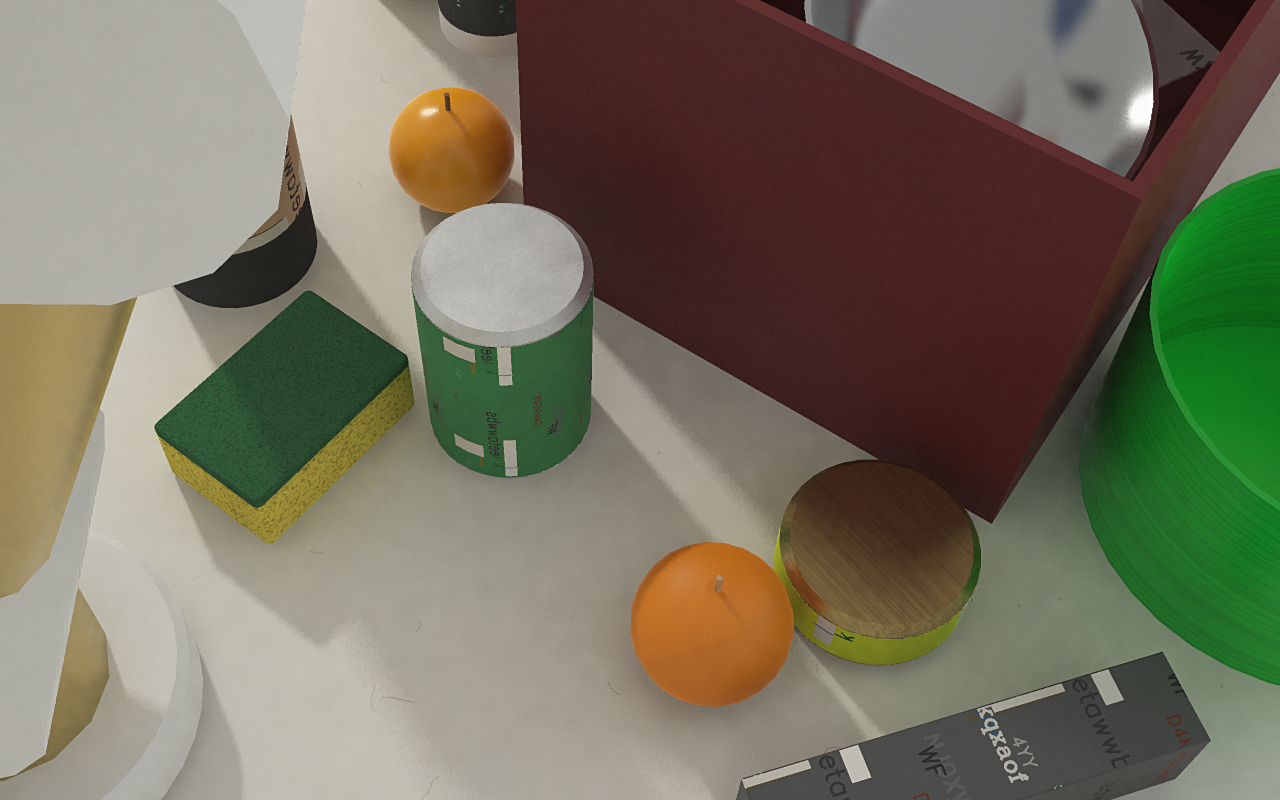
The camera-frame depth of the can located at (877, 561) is 64.3 centimetres.
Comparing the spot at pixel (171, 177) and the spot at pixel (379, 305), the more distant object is the spot at pixel (379, 305).
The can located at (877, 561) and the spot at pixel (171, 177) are 42.1 centimetres apart.
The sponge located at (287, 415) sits 66.8 centimetres from the camera.
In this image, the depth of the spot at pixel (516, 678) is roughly 64.6 centimetres.
